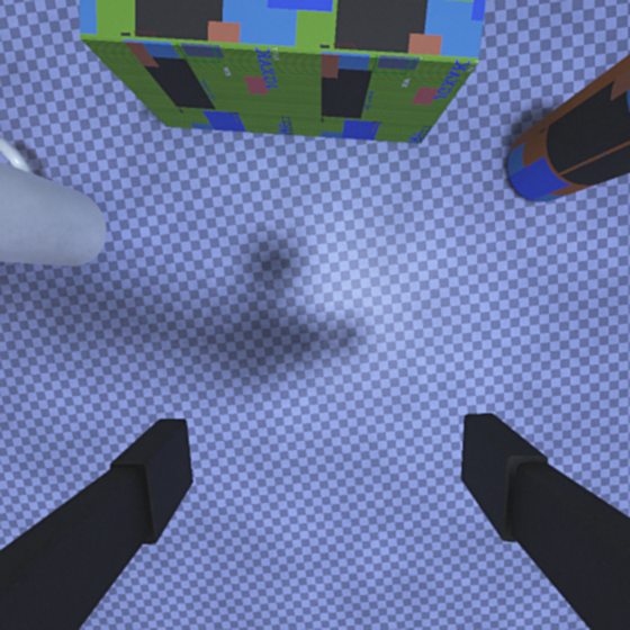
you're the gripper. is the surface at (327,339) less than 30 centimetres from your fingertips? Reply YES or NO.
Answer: YES
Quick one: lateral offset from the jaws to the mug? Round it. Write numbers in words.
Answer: Twenty centimetres to the left
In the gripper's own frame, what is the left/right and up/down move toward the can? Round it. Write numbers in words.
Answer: Seventeen centimetres to the right, fourteen centimetres up
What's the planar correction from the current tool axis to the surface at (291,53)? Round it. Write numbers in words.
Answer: Two centimetres to the left, eighteen centimetres up
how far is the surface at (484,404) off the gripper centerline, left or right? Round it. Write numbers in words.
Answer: Sixteen centimetres to the right
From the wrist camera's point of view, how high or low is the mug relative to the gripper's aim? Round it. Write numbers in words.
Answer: Ten centimetres up
